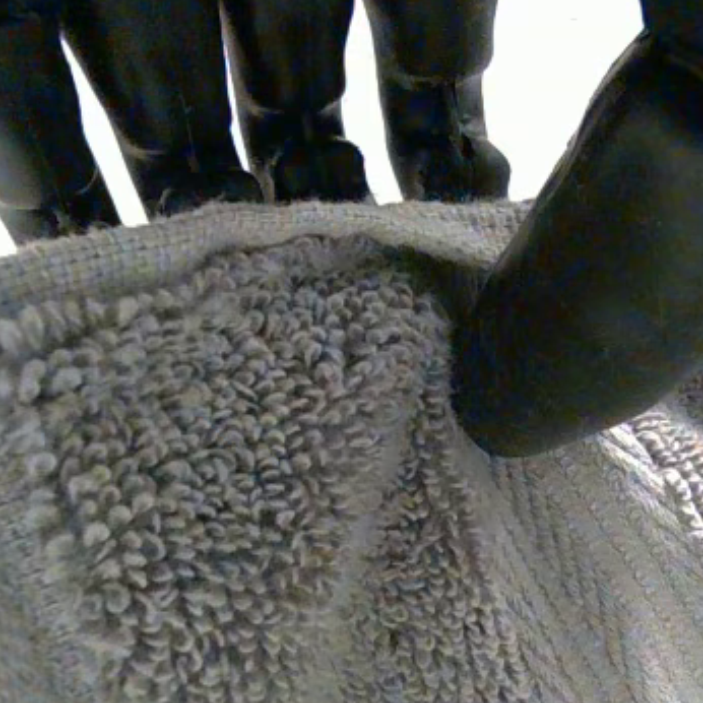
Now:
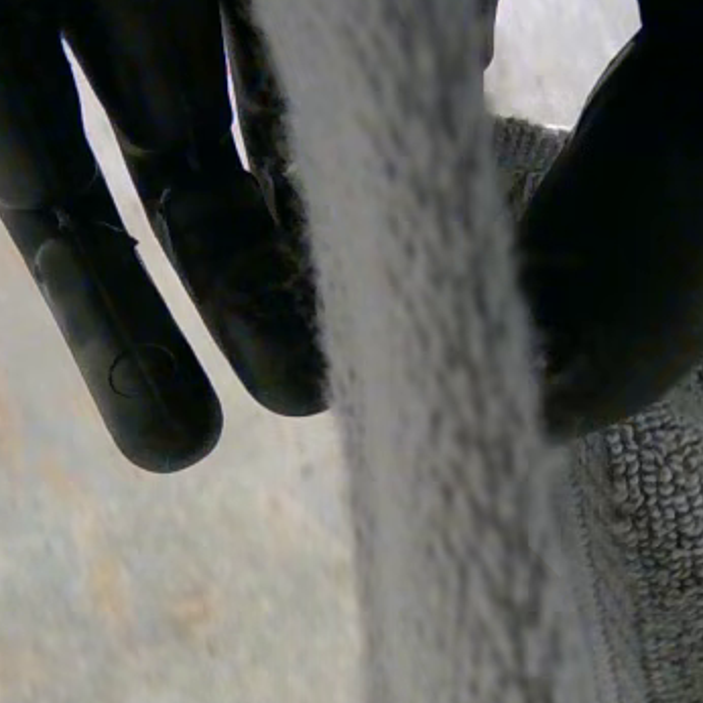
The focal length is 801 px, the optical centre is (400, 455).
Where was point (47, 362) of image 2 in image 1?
out of view
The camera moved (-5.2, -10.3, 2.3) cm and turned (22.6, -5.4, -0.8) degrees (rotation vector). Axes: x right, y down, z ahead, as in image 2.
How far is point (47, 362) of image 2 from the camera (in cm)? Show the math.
Same point in image 1: out of view, so can't triangulate
Estimated depth ≈ 62.1 cm
